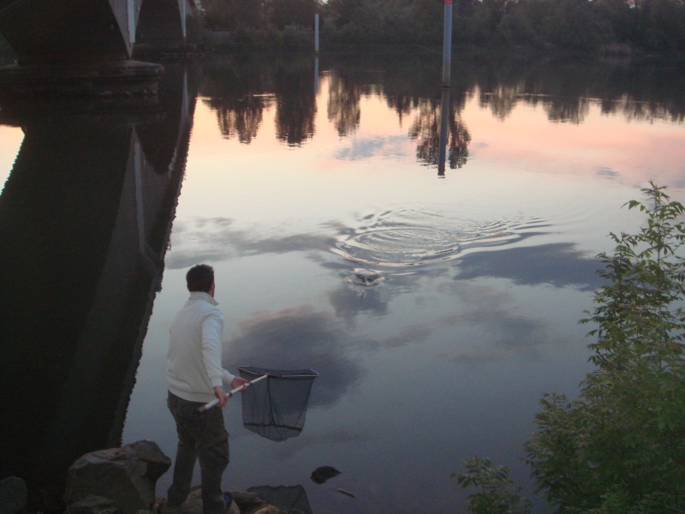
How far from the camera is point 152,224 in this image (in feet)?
36.6

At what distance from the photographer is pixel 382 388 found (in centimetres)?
628

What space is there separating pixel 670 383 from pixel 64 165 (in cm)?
1325

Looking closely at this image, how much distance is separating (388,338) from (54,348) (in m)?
2.93

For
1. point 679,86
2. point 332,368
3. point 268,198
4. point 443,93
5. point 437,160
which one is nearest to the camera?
point 332,368

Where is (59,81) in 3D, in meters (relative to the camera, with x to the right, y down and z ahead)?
(-8.72, -5.40, 24.84)

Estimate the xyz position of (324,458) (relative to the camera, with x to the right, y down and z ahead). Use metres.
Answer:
(-0.12, 1.31, 5.25)

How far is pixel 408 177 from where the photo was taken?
48.7 ft

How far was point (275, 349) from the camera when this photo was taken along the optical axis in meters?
7.00

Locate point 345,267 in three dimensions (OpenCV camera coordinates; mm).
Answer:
(35, 124, 9352)

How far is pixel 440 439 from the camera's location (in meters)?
5.51

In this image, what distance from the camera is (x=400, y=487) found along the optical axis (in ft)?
16.2

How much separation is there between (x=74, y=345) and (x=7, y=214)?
16.7 ft

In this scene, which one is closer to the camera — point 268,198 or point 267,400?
point 267,400

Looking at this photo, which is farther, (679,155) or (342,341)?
(679,155)

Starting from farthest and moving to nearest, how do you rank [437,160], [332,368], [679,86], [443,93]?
[679,86], [443,93], [437,160], [332,368]

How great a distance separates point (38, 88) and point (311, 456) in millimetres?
22794

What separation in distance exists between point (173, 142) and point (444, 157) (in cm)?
618

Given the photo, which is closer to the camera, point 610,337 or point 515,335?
point 610,337

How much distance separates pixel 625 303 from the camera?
212 inches

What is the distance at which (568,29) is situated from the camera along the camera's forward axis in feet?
249

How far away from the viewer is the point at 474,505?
4219mm

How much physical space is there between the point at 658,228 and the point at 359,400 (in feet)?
8.07
